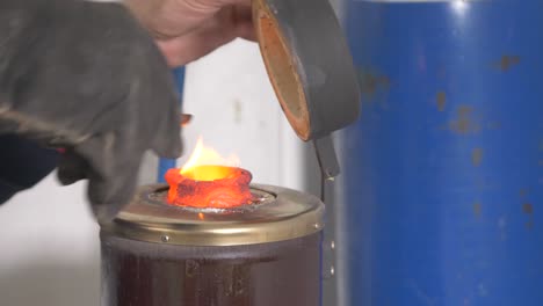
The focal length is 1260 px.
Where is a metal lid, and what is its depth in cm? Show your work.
Pixel: (215, 221)
Edge pixels: (101, 226), (321, 215)
Apparent size = √((321 - 101)² + (226 - 215)²) = 220 px
Actual size ≈ 24.0 cm
Depth = focal length · actual size / apparent size = 1260 · 24.0 / 220 = 137.5 cm
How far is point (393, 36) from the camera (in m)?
1.74
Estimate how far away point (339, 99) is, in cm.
136.5
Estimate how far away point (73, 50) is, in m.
1.16
